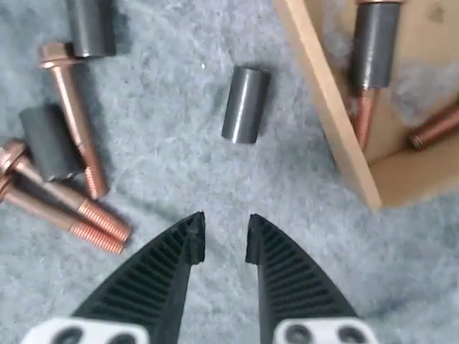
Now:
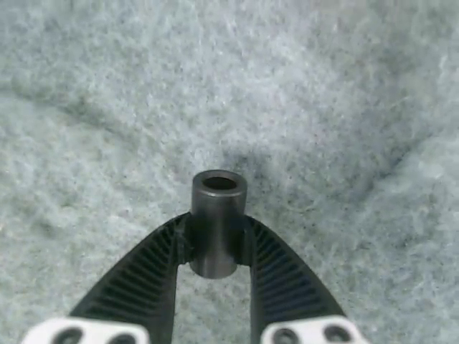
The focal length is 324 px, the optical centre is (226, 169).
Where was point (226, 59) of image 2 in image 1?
[299, 219]
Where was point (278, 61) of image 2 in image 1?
[331, 228]
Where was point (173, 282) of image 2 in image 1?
on the gripper
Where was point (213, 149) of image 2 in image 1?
hidden
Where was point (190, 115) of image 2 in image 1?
hidden
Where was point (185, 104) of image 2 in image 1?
hidden
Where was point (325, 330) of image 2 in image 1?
on the gripper
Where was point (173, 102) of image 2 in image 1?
hidden
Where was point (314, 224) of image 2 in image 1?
hidden
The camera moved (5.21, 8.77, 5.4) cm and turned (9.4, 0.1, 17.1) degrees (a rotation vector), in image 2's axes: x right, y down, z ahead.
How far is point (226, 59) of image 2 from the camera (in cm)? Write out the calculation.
Match in image 1: (299, 219)
Lens distortion: small
With the camera's turn undone = (299, 219) rotated by (-9.4, -0.1, -17.1) degrees = (321, 250)
Disparity in y = 250 - 59 = 191 px
Pixels from centre = 250 - 169 = 81 px
Depth = (focal length * move down - pixels from centre * move ahead) / disparity = (324 * 8.77 - 81 * 5.4) / 191 = (2841.48 - 437.4) / 191 = 2404.08 / 191 = 12.6 cm
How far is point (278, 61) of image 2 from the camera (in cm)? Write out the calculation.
Match in image 1: (331, 228)
Lens distortion: small
With the camera's turn undone = (331, 228) rotated by (-9.4, -0.1, -17.1) degrees = (355, 249)
Disparity in y = 249 - 61 = 188 px
Pixels from centre = 249 - 169 = 80 px
Depth = (focal length * move down - pixels from centre * move ahead) / disparity = (324 * 8.77 - 80 * 5.4) / 188 = (2841.48 - 432) / 188 = 2409.48 / 188 = 12.8 cm
